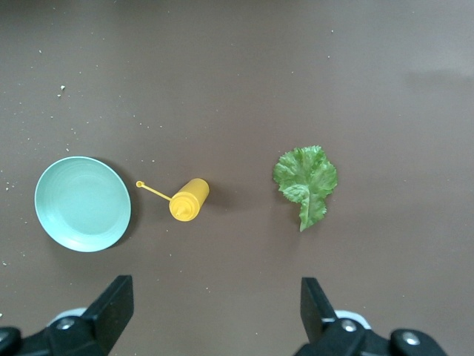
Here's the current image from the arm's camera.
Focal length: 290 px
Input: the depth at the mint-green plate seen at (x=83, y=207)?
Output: around 59.4 cm
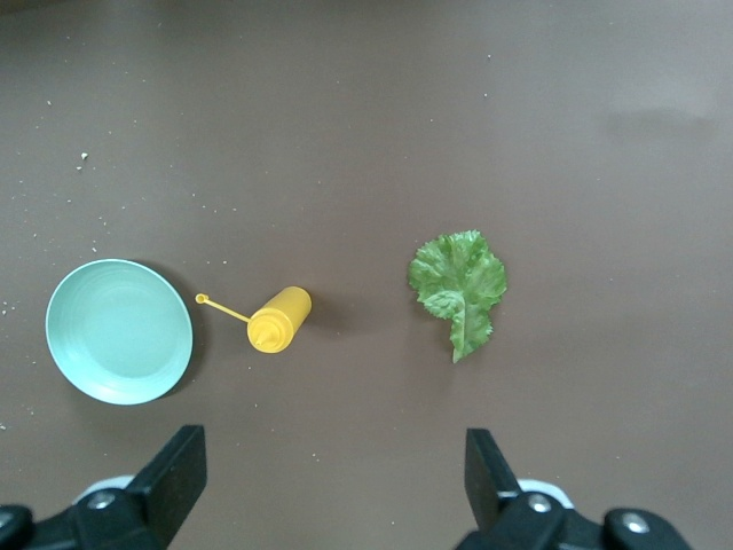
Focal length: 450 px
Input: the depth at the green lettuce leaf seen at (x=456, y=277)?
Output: around 57.0 cm
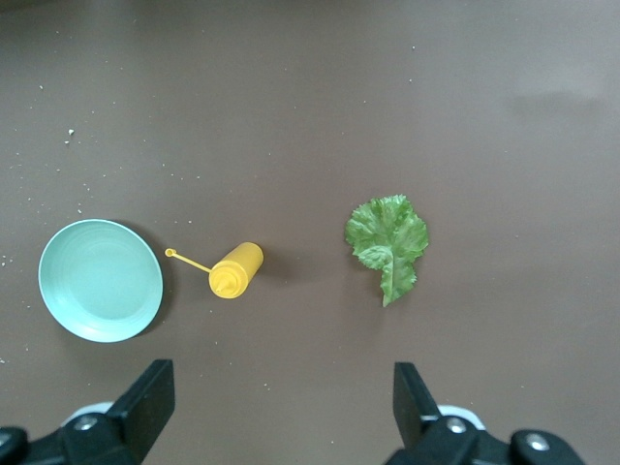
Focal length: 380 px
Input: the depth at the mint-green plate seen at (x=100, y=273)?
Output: around 59.9 cm
